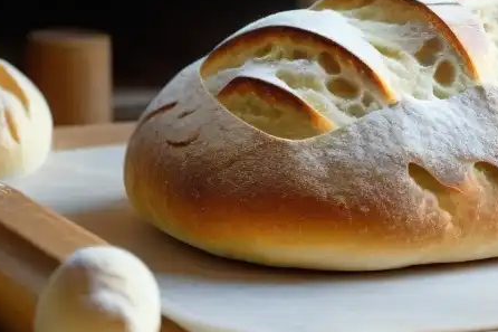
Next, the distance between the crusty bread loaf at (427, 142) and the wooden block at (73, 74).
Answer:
0.47 metres.
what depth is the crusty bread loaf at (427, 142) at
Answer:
1.42 metres.
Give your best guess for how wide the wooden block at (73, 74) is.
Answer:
0.06 metres.
